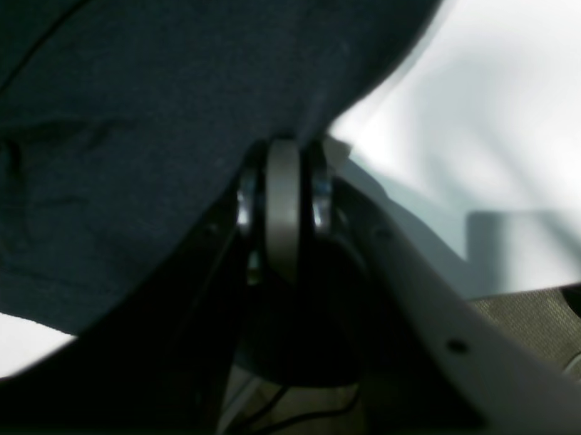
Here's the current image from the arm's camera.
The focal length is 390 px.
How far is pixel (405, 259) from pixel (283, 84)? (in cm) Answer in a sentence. A string stretched from pixel (405, 259) to pixel (283, 84) would measure 6.7 cm.
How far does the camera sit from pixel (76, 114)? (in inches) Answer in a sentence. From the viewpoint of this photo, pixel (76, 114) is 5.6 in away.
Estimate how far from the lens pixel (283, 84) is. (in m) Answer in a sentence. From where the picture was taken, pixel (283, 84) is about 0.115 m away.
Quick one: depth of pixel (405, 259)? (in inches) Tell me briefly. Along the camera's viewing axis, pixel (405, 259) is 3.0 in out.
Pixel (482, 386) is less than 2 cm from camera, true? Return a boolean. False
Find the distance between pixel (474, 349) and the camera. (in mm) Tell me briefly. Pixel (474, 349) is at a depth of 56 mm.
